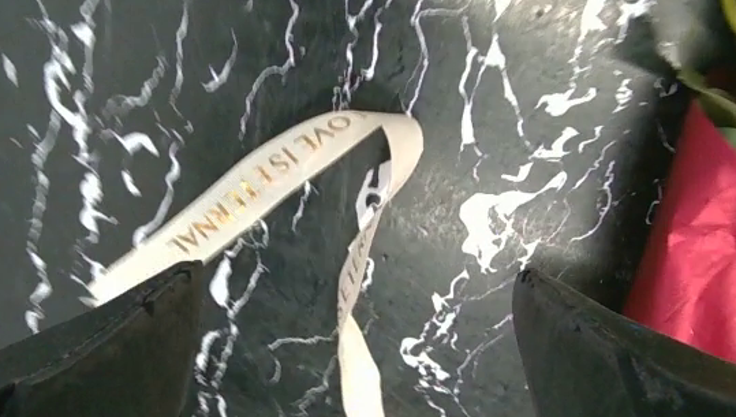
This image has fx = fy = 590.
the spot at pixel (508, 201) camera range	26.5cm.
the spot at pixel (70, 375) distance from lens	8.5cm.
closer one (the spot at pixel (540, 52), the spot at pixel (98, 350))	The spot at pixel (98, 350).
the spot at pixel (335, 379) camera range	30.7cm.
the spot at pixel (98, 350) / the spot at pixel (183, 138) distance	18.1cm.
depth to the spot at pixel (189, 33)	24.4cm.
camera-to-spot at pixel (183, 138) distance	26.2cm.
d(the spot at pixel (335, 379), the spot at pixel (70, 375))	23.3cm.
